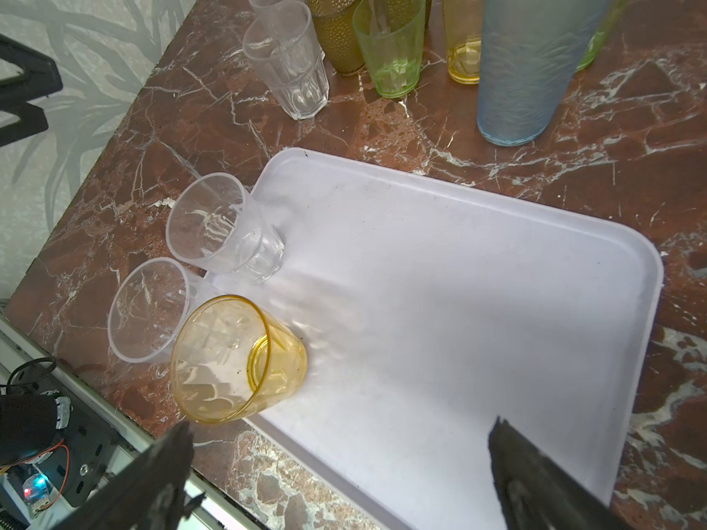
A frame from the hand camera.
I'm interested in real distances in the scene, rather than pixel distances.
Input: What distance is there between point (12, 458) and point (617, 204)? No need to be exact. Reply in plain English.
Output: roughly 61 centimeters
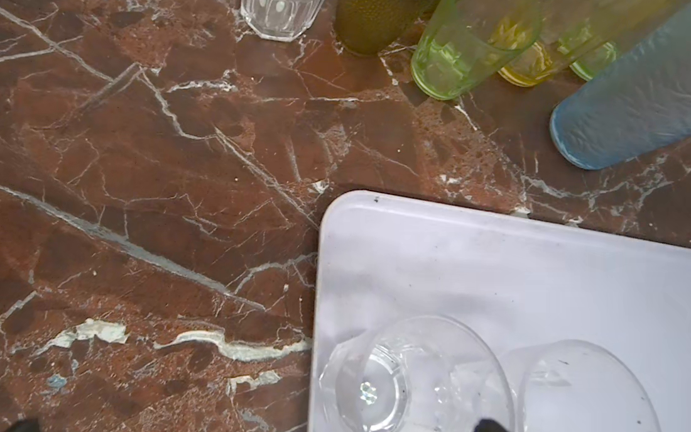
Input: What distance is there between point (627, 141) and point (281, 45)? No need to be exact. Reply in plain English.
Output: roughly 28 centimeters
